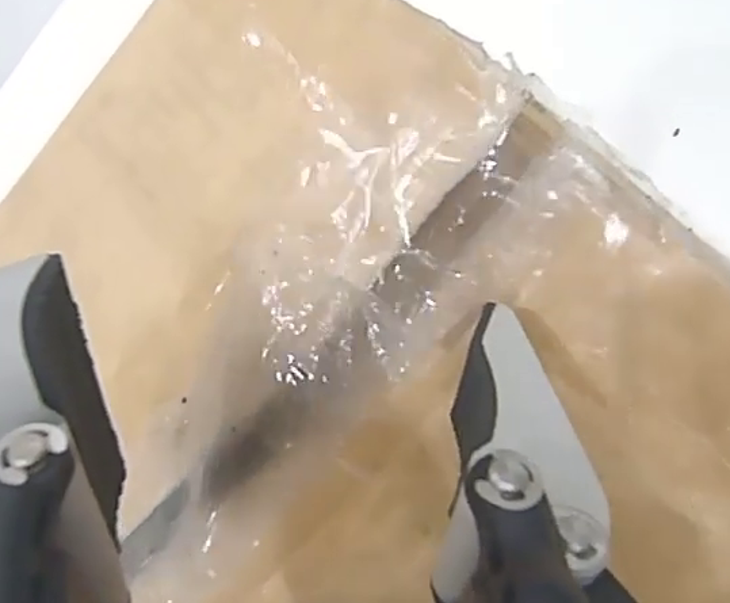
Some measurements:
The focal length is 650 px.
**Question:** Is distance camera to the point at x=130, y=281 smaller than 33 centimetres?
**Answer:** Yes

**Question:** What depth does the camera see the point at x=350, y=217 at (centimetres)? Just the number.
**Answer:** 14.9

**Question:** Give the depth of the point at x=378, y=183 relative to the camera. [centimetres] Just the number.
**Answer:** 14.8

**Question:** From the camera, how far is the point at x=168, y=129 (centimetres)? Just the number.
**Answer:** 17.9

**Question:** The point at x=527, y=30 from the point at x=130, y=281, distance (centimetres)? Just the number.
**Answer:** 24.0

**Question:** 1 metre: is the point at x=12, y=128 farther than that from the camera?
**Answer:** No

